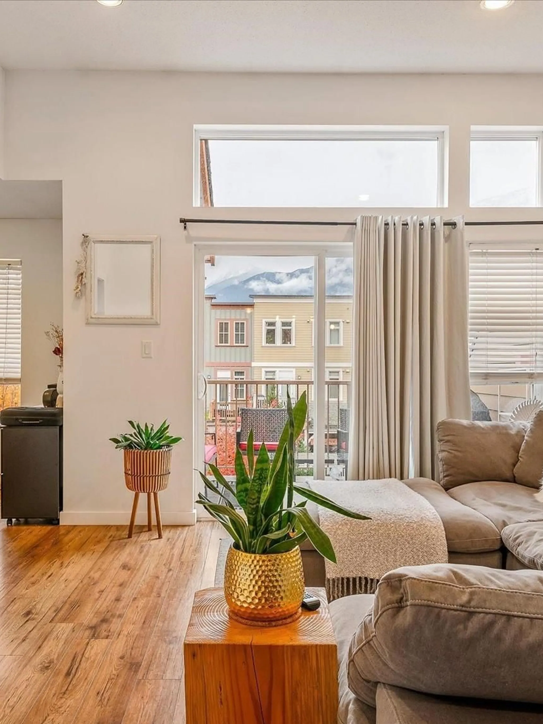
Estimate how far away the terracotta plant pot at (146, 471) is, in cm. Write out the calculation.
Edges: (123, 470), (170, 470)
Actual size ~ 29.5 cm
Size in pixels = 170 - 123 = 47 px
Focal length ~ 570 px
Depth = focal length * actual size / size in pixels = 570 * 29.5 / 47 = 357.8 cm
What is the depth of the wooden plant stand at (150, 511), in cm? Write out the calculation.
Edges: (158, 494), (158, 538)
Actual size ~ 28.3 cm
Size in pixels = 538 - 494 = 44 px
Depth = focal length * actual size / size in pixels = 570 * 28.3 / 44 = 366.6 cm
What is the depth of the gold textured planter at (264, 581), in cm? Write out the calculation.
Edges: (223, 586), (304, 586)
Actual size ~ 15.8 cm
Size in pixels = 304 - 223 = 81 px
Depth = focal length * actual size / size in pixels = 570 * 15.8 / 81 = 111.2 cm
